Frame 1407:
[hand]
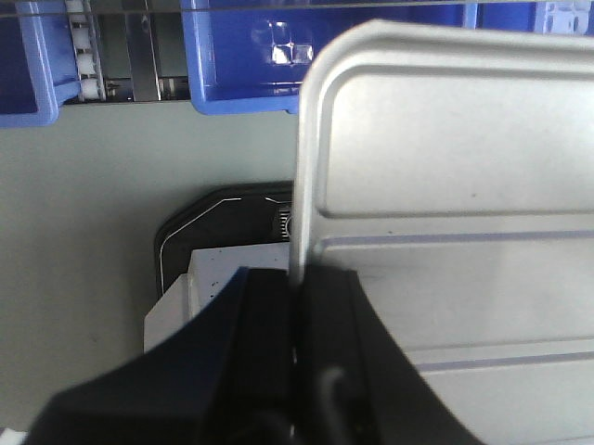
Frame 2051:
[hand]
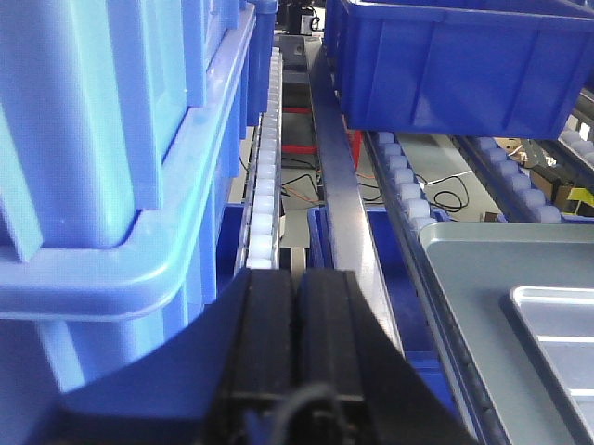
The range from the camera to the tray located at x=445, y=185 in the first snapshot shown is 12.1 centimetres.
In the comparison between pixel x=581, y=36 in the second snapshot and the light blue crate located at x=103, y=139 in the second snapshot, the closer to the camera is the light blue crate located at x=103, y=139 in the second snapshot.
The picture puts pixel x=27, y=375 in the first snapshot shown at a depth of 118.2 centimetres.
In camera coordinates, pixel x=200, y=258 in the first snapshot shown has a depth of 90.8 centimetres.
